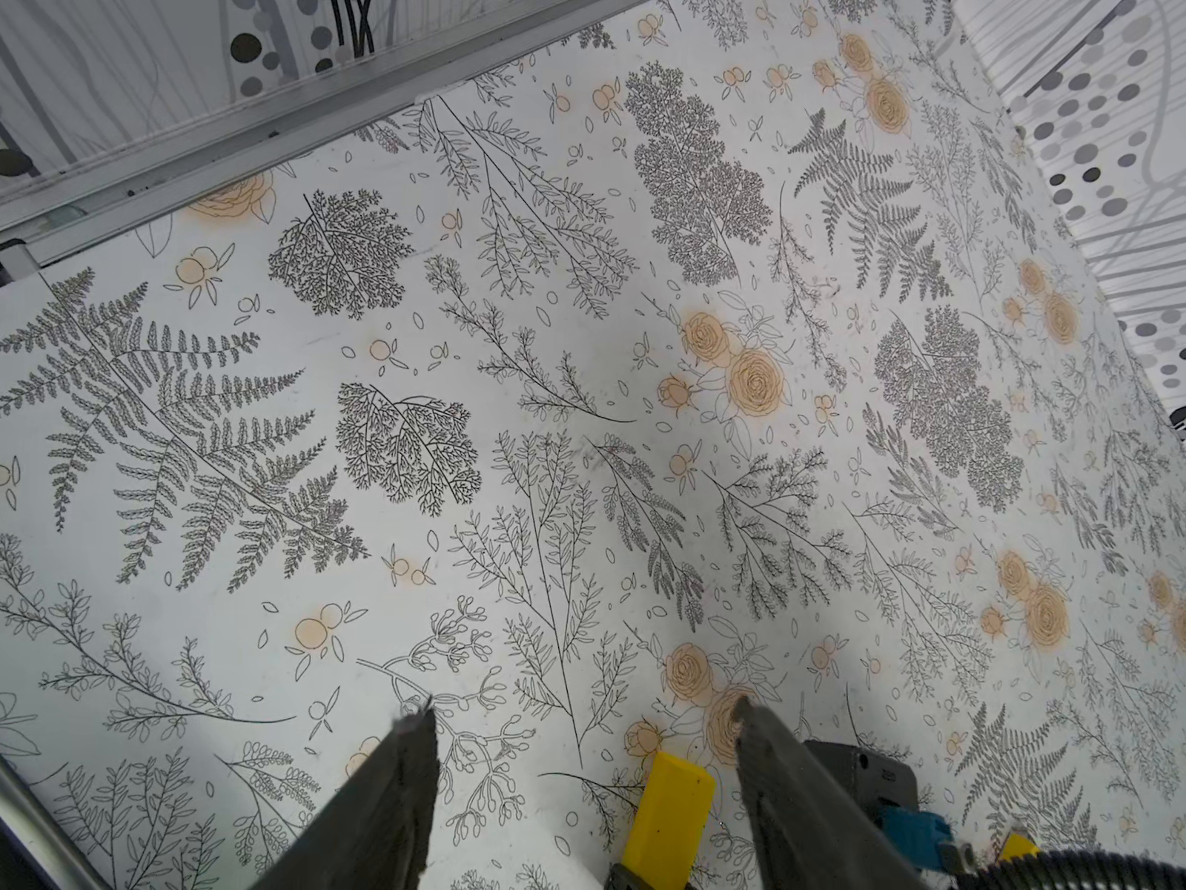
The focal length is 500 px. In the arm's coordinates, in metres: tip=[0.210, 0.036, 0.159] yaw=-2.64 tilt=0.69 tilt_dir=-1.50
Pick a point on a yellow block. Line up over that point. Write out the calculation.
Yellow block: at (676, 802)
Where the gripper would land: (473, 608)
Gap right in the picture ~ 0.096 m
Gap up in the picture ~ -0.088 m
Picture right, in the arm's axes = (cos(yaw), sin(yaw)) = (cos(-2.64), sin(-2.64)) = (-0.877, -0.481)
Picture up, in the arm's axes = (-sin(yaw), cos(yaw)) = (0.481, -0.877)
Move = gap right * picture right + gap up * picture up = 0.096 * (-0.877, -0.481) + (-0.088) * (0.481, -0.877) = (-0.127, 0.031) m
Goal = tip + move = (0.210, 0.036) + (-0.127, 0.031) = (0.083, 0.067) m
Distance to move = sqrt((-0.127)**2 + 0.031**2) = 0.131 m
Lined up already (within 0.02 m)? 0.131 >= 0.02, so no
